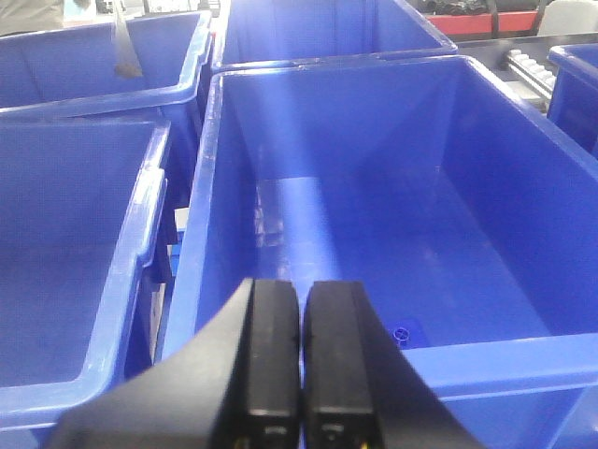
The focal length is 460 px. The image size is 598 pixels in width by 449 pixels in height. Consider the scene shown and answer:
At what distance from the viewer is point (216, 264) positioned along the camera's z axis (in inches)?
14.39

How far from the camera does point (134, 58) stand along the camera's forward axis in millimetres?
768

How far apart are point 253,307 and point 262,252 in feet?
1.536

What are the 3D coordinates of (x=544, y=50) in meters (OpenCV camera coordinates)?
(0.595, -0.358, 1.084)

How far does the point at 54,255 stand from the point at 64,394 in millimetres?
375

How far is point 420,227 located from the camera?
596 mm

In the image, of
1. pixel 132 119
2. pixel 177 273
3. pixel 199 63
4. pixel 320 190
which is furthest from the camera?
pixel 320 190

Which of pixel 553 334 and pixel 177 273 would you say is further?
pixel 553 334

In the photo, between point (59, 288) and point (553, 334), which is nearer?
point (553, 334)

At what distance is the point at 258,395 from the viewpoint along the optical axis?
0.272 feet

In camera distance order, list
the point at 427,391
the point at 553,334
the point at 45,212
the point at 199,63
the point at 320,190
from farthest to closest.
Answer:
1. the point at 320,190
2. the point at 199,63
3. the point at 45,212
4. the point at 553,334
5. the point at 427,391

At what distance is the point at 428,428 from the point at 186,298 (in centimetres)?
23.8

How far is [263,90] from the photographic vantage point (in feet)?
2.040

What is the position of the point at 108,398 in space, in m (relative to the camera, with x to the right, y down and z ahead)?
(-0.027, 0.029, 0.069)

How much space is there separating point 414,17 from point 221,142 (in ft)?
1.589

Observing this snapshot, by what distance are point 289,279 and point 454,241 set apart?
0.211m

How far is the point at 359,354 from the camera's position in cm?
8.9

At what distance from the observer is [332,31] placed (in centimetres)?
102.9

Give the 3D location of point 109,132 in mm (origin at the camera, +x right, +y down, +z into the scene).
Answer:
(-198, -80, 513)

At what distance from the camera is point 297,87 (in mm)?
624

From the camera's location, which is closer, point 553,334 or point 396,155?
point 553,334

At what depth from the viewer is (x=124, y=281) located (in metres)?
0.312

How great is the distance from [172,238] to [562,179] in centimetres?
38.2
